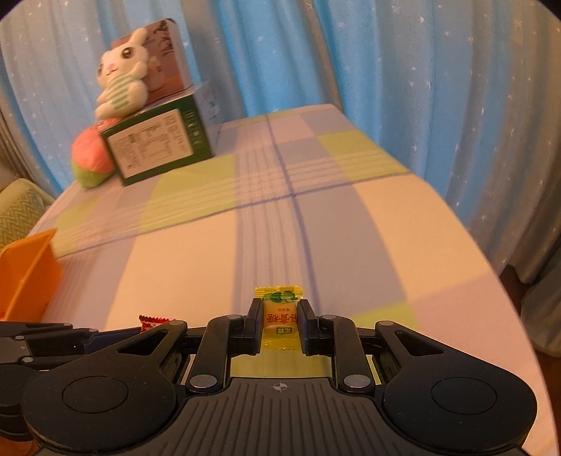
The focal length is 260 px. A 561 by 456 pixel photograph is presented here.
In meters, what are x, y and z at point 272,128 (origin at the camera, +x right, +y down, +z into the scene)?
(-0.016, -0.240, 0.517)

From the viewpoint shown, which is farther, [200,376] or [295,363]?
[295,363]

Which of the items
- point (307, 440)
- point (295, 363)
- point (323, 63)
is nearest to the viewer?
point (307, 440)

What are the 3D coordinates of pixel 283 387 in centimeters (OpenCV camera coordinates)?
(0.1, 3.4, 5.5)

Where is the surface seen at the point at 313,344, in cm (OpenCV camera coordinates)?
(1.3, 3.8, 9.3)

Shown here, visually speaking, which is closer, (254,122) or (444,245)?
(444,245)

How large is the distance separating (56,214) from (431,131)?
1.033 meters

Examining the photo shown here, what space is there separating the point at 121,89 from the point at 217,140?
0.233 metres

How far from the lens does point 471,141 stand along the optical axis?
0.630 metres

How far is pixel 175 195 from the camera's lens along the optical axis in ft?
1.253

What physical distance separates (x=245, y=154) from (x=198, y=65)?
363 mm

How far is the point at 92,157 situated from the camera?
43.3 cm

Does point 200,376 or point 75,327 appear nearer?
point 200,376

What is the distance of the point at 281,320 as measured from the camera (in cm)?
13.7

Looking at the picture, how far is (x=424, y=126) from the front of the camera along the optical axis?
59.9 centimetres

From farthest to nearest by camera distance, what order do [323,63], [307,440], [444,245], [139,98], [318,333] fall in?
[323,63]
[139,98]
[444,245]
[318,333]
[307,440]

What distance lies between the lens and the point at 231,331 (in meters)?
0.092

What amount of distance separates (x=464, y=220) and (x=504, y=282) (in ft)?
1.416

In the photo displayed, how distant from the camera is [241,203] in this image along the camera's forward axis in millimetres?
330

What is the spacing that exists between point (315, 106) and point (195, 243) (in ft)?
1.642

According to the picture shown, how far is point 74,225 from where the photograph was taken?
0.399m

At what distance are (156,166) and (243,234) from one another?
0.931ft

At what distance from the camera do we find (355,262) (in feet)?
0.764
